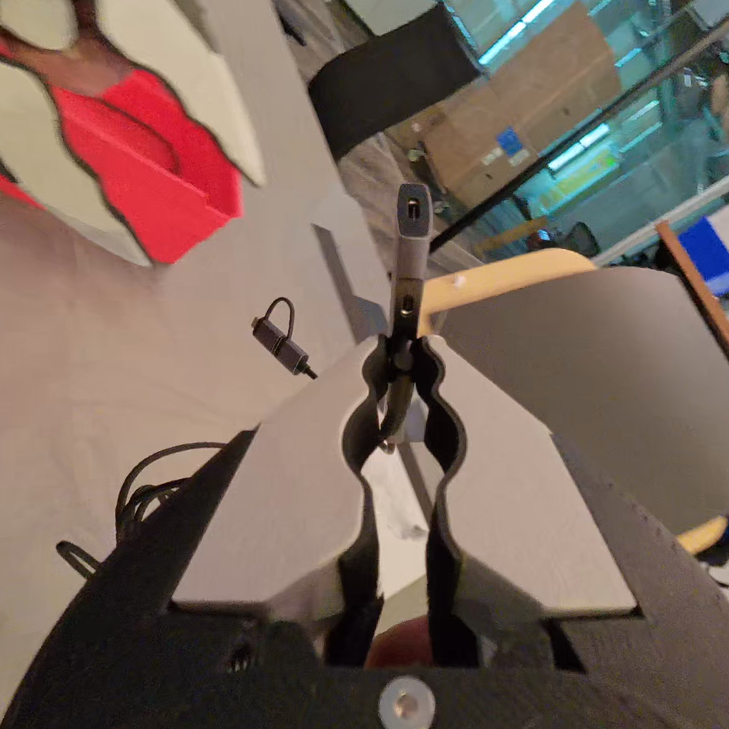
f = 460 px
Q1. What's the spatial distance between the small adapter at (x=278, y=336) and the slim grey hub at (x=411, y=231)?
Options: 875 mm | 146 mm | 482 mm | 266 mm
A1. 146 mm

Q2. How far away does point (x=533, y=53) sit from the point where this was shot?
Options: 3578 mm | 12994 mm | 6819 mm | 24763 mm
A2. 3578 mm

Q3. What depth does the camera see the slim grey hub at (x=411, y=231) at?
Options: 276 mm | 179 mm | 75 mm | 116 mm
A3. 116 mm

